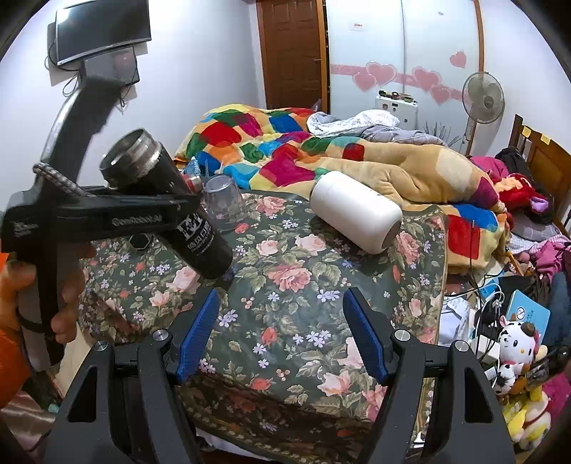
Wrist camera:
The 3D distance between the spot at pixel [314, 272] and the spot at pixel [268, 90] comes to 291.7 centimeters.
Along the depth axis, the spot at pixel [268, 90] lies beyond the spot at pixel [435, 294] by 214.6 centimeters.
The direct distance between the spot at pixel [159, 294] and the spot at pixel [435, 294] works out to 46.2 centimeters.
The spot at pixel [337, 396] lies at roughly 18.6 centimeters from the camera.
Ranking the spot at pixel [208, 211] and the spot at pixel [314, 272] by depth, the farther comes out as the spot at pixel [208, 211].
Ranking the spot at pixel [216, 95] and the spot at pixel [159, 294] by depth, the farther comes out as the spot at pixel [216, 95].
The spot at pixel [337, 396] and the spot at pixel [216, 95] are 234.5 centimeters apart.
